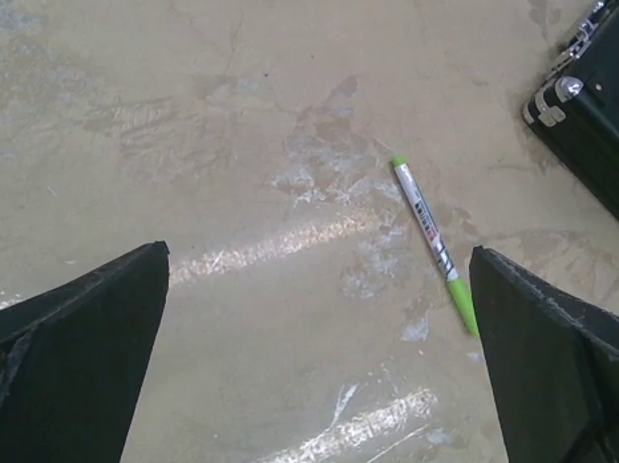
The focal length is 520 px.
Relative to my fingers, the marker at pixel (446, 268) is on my right.
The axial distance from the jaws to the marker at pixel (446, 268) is 0.12 meters.
